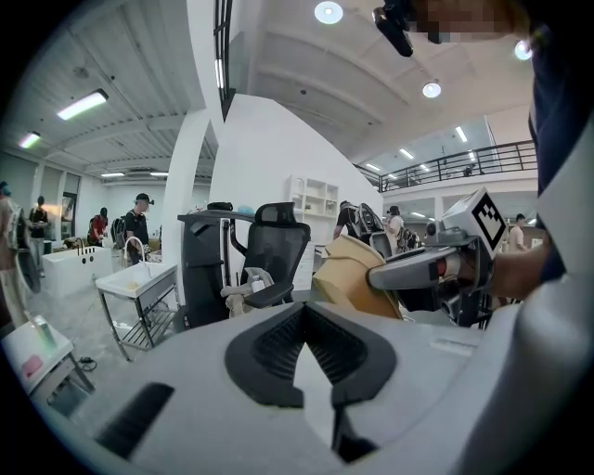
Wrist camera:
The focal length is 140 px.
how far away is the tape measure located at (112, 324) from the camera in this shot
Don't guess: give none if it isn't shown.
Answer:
none
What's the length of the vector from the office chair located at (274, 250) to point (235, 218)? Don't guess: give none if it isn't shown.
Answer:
roughly 0.42 m
